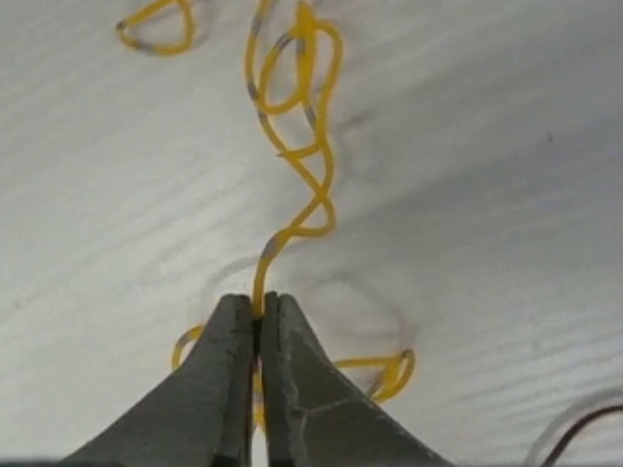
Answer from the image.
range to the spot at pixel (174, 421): 9 centimeters
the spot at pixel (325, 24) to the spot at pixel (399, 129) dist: 2 centimeters
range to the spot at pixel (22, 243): 18 centimeters
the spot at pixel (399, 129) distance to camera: 15 centimeters
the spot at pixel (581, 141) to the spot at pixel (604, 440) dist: 7 centimeters
